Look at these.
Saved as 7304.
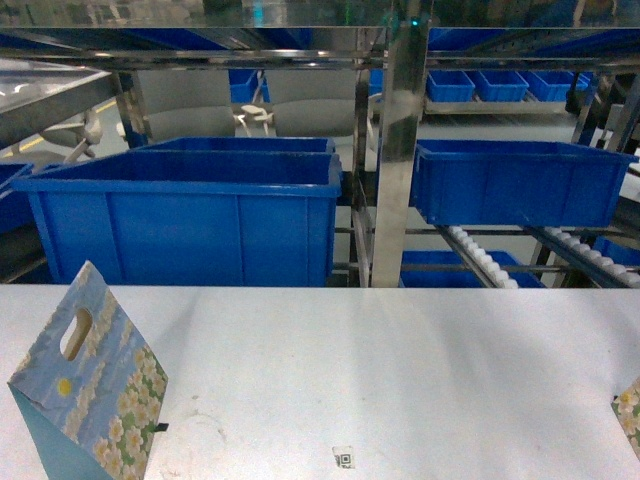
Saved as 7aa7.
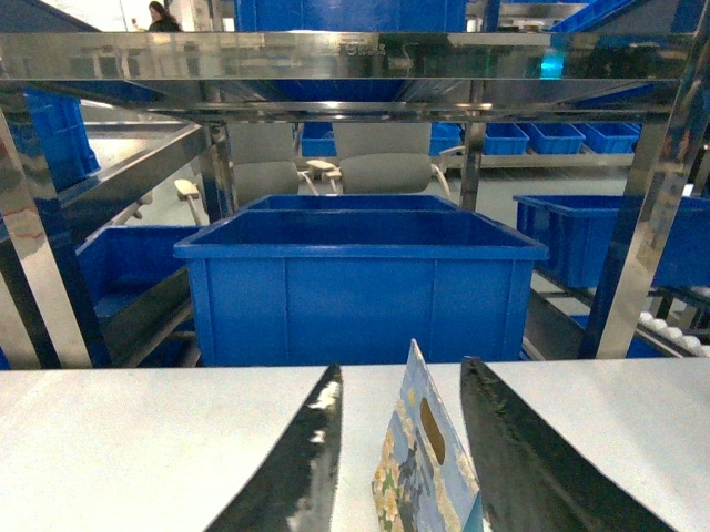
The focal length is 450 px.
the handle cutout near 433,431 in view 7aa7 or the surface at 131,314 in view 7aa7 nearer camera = handle cutout near 433,431 in view 7aa7
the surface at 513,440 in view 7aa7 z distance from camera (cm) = 7.5
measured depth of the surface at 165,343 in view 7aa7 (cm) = 77.7
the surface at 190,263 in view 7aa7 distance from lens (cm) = 57.0
